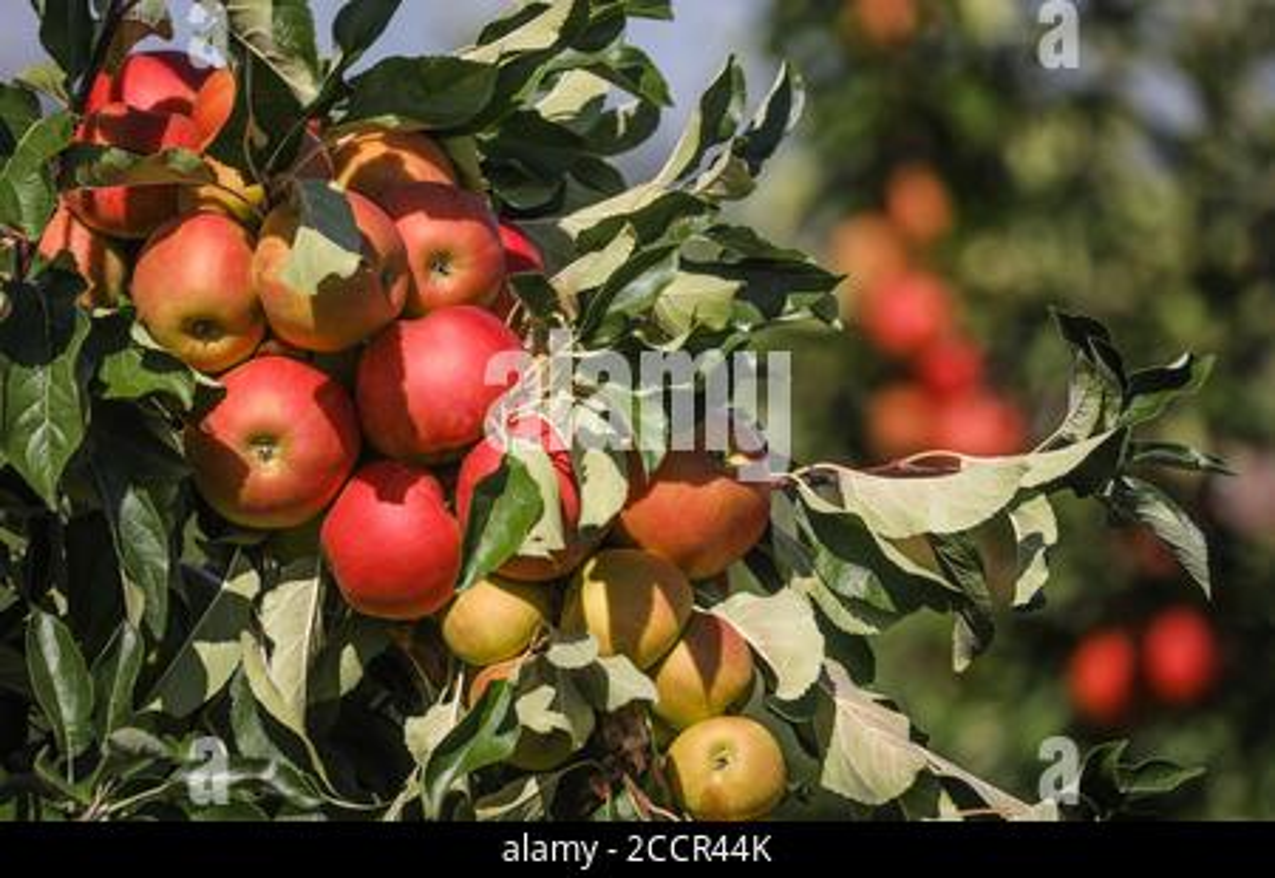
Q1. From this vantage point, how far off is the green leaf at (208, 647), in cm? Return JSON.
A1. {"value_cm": 160}

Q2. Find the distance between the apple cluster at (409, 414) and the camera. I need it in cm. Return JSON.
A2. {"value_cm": 157}

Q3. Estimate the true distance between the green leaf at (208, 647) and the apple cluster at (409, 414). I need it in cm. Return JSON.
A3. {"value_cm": 14}

